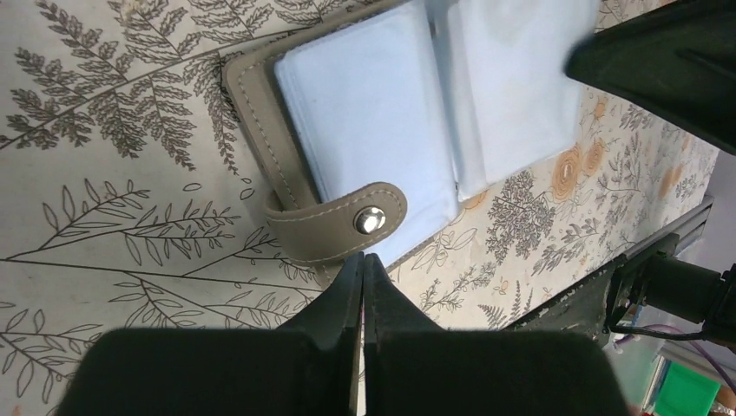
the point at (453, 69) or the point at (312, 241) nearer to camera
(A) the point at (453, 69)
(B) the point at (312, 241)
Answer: (B) the point at (312, 241)
